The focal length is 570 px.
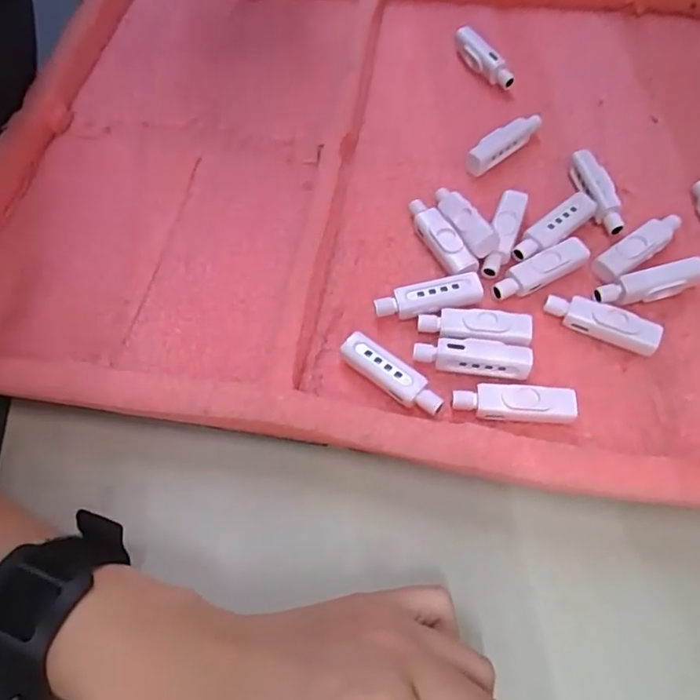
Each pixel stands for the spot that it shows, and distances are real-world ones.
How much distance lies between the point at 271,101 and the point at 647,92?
0.253m

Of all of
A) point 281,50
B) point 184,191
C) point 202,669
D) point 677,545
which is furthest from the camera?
point 281,50

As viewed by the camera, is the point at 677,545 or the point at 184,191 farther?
the point at 184,191

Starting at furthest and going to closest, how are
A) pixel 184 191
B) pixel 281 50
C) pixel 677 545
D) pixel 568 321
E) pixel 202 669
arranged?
pixel 281 50
pixel 184 191
pixel 568 321
pixel 677 545
pixel 202 669

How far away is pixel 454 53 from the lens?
1.335ft

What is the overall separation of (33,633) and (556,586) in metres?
0.210

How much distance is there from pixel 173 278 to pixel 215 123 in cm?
12.1

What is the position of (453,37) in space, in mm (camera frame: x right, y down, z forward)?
(74, -224, 409)

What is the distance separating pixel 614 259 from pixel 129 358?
0.858ft

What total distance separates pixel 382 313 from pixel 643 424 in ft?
0.454

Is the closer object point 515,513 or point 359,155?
point 515,513

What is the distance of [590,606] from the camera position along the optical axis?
25.1 cm

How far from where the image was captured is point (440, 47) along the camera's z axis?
40.8 cm

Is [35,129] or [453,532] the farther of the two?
[35,129]

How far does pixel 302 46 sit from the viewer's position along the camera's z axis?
1.280 feet

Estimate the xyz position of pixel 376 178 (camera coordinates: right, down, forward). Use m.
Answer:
(0.016, -0.107, 0.355)

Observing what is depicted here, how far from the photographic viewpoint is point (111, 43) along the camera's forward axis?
41.0 cm

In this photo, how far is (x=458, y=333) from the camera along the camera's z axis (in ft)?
0.938

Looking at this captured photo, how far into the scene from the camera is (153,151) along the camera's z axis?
370 mm

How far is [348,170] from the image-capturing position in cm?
35.5

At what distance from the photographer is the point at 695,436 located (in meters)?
0.269

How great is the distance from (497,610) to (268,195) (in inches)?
10.10

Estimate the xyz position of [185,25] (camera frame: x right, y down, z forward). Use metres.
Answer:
(-0.121, -0.238, 0.419)
